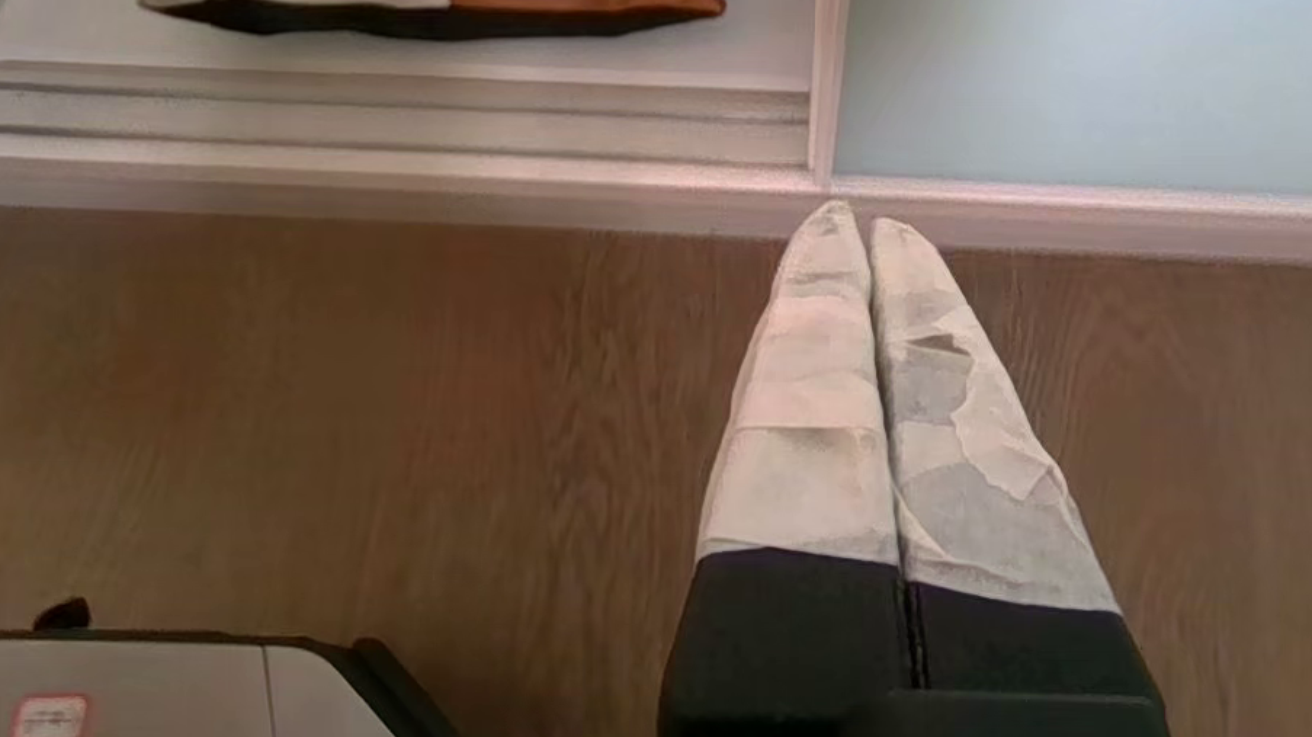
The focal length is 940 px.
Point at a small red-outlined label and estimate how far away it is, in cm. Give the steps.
Pixel: (48, 715)
Edge pixels: (13, 721), (84, 721)
Span in pixels = 84 - 13 = 71 px
Actual span: about 3.3 cm
Distance = focal length * actual span / span in pixels = 940 * 3.3 / 71 = 43.7 cm
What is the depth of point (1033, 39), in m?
0.586
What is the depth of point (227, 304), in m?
0.790
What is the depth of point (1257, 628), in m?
0.732
